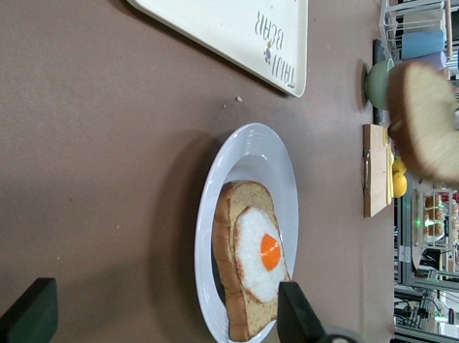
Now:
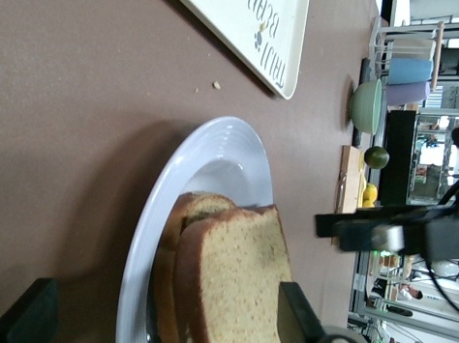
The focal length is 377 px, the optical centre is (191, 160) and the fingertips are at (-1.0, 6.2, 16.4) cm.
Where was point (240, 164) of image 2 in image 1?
[265, 157]
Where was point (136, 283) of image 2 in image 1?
[203, 247]
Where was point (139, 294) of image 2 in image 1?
[207, 252]
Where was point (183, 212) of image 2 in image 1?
[227, 195]
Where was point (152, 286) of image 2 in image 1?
[213, 248]
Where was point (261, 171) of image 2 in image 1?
[283, 160]
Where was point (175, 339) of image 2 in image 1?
[233, 284]
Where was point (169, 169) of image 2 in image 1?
[214, 169]
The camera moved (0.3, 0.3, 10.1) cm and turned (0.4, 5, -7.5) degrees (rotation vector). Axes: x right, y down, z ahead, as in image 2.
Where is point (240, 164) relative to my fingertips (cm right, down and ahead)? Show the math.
In image 1: (265, 157)
Lens distortion: small
Without the rotation = (265, 157) rotated by (-0.4, -5, 7.5) degrees = (231, 167)
Shift in x = 231 - 240 = -9 px, too small to triangulate
Depth ≈ 30.0 cm
Right of the camera = (x - centre x) · depth / focal length = (240 - 191) · 30.0 / 377 = 3.9 cm
Down from the camera = (y - centre y) · depth / focal length = (164 - 160) · 30.0 / 377 = 0.3 cm
From the fingertips = (right, down, depth) - fingertips = (3.9, 0.3, 30.0) - (-1.0, 6.2, 16.4) = (4.9, -5.9, 13.6) cm
Between the fingers? no
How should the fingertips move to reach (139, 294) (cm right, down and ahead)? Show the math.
In image 1: (207, 252)
Lens distortion: small
Without the rotation = (207, 252) rotated by (-0.4, -5, 7.5) degrees = (162, 254)
Shift in y = 254 - 294 = -40 px
Pixels from centre = 254 - 160 = 94 px
Depth = (focal length · move down - pixels from centre · move ahead) / shift = (377 · 0.3 - 94 · 10.1) / (-40) = (113.1 - 949.4) / (-40) = -836.3 / (-40) = 20.9 cm
Right of the camera = (x - centre x) · depth / focal length = (139 - 191) · 20.9 / 377 = -2.9 cm
Down from the camera = (y - centre y) · depth / focal length = (294 - 160) · 20.9 / 377 = 7.4 cm
From the fingertips = (right, down, depth) - fingertips = (-2.9, 7.4, 20.9) - (-1.0, 6.2, 16.4) = (-1.9, 1.2, 4.5) cm
Between the fingers? no
